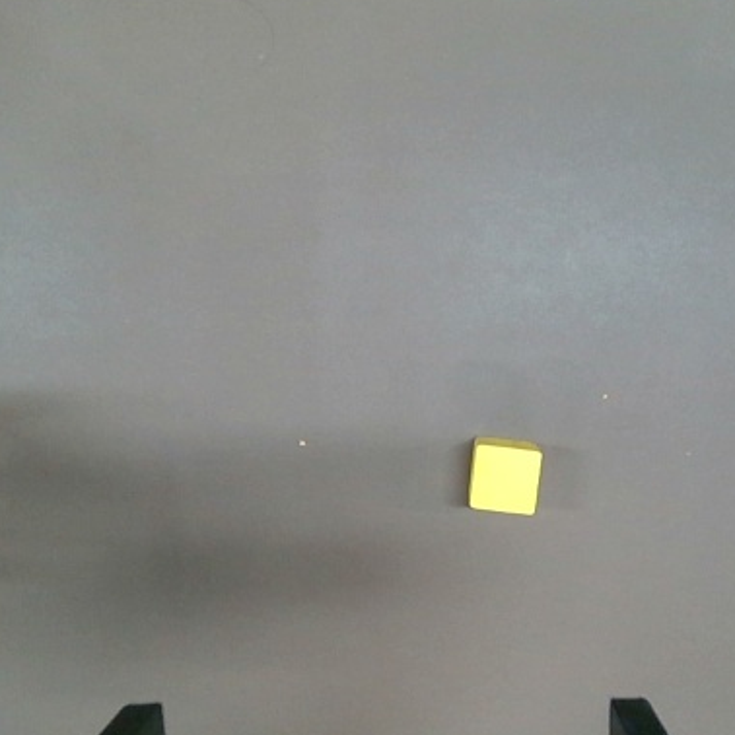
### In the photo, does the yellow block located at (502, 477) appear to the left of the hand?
No.

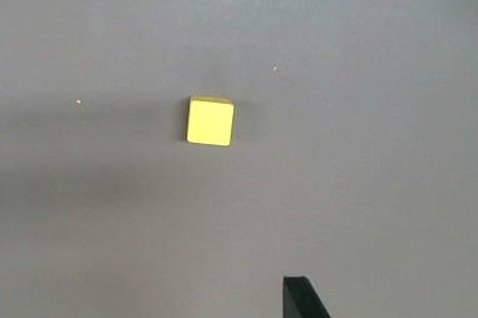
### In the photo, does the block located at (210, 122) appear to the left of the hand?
No.

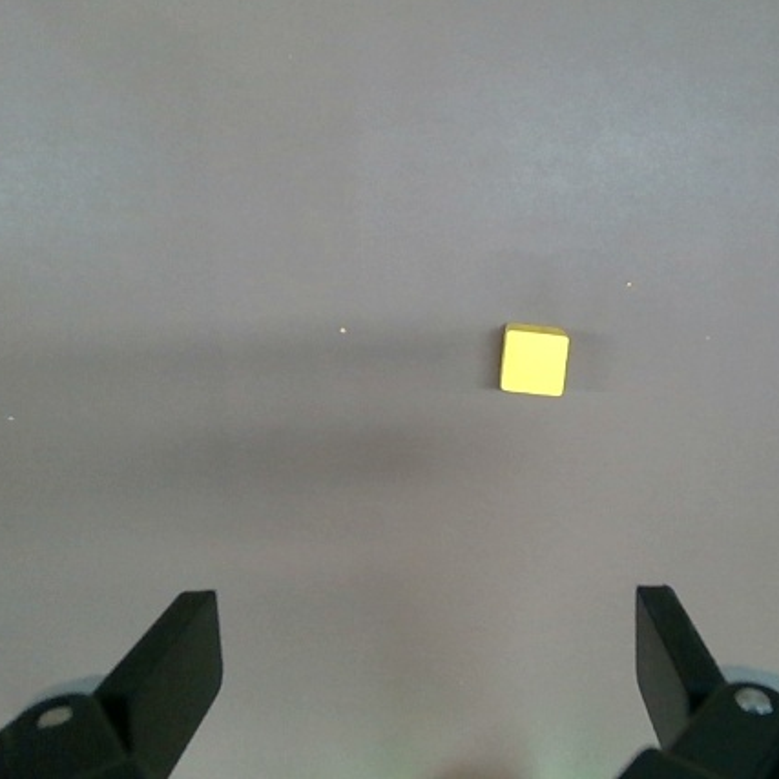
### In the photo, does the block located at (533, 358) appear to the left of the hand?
No.

